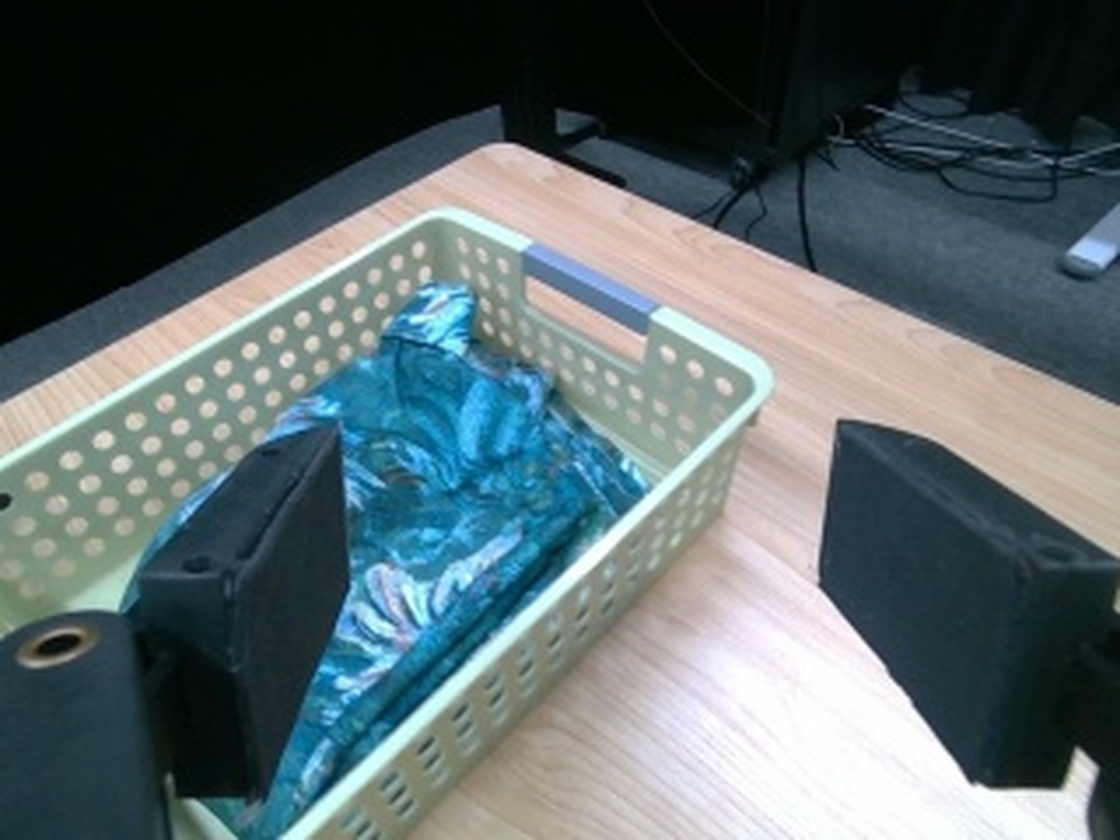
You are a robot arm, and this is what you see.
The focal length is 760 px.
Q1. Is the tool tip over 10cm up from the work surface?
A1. yep

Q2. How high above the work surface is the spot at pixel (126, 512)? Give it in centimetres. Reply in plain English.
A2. It's 3.1cm up.

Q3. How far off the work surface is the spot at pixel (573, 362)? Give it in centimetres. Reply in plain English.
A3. It's 3.5cm up.

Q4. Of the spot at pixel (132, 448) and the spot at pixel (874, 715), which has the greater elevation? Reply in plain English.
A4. It's the spot at pixel (132, 448).

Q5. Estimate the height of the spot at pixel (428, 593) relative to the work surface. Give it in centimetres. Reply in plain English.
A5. Its height is 2.5cm.

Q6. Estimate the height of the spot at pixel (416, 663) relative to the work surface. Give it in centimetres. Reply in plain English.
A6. It's 4.0cm up.

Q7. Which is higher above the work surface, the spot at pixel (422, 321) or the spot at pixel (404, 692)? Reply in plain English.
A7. The spot at pixel (422, 321) is higher.

